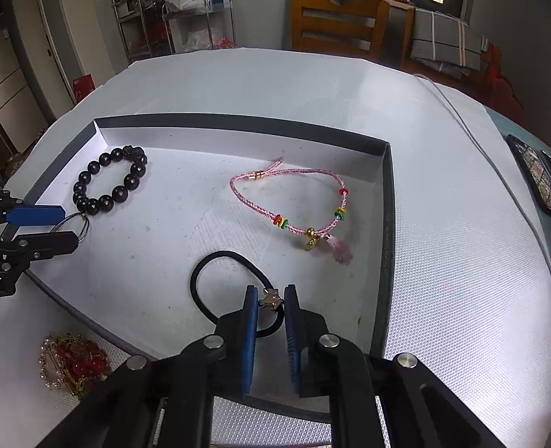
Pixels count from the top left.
1. How far is point column 223, row 67 beyond point column 321, row 94 as seen from the camera? A rough figure will do. Don't use digits.
Eight centimetres
2. I'm trying to tell which is farther from the camera, point column 390, row 258 or point column 74, row 131.
Point column 74, row 131
3. which is deeper point column 209, row 60 or point column 328, row 117
Point column 209, row 60
4. If I'm looking through this camera, how far away is point column 297, row 103? A rough figure will do. Don't use digits.
Twenty-seven centimetres
5. What distance is there between point column 328, row 117 and point column 223, row 67? A rough figure will do. Don't use digits.
Twenty-four centimetres
6. From point column 209, row 60, how far is point column 390, row 258? A rough figure will do. Don't use digits.
Forty-seven centimetres
